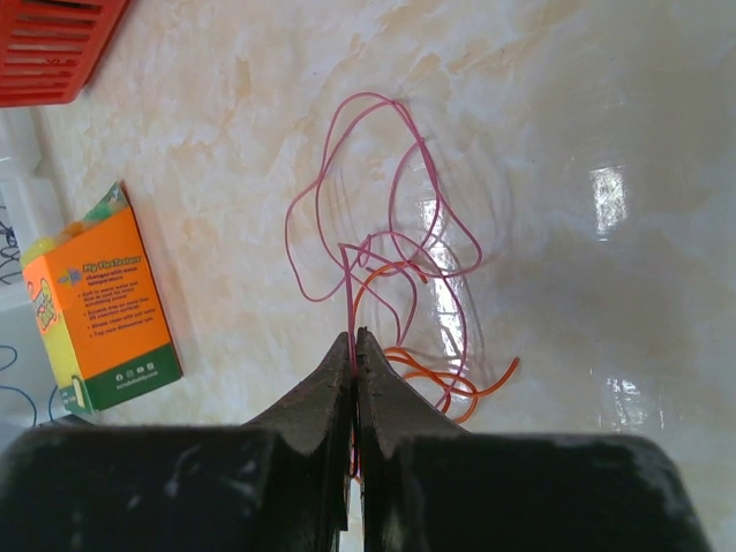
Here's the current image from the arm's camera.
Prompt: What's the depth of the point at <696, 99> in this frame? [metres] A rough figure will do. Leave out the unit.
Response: 0.12

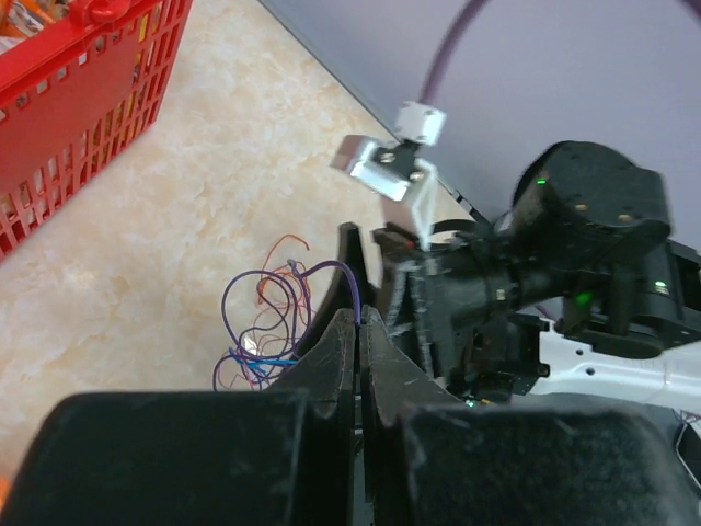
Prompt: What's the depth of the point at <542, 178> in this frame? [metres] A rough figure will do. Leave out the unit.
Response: 0.23

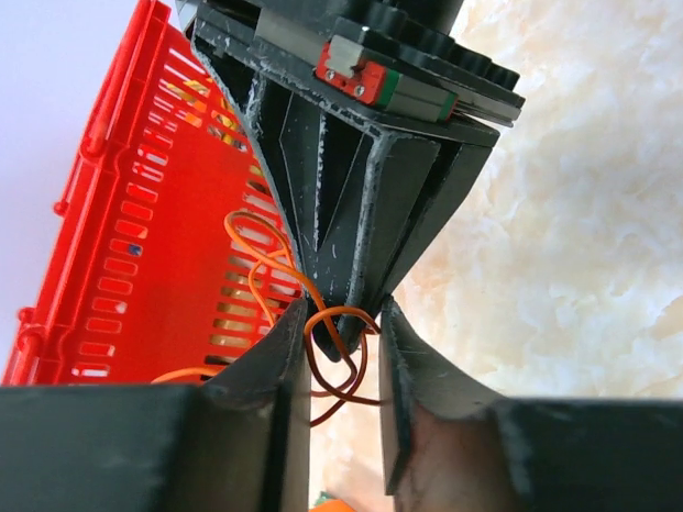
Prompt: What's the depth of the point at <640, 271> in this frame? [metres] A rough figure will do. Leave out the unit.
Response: 0.23

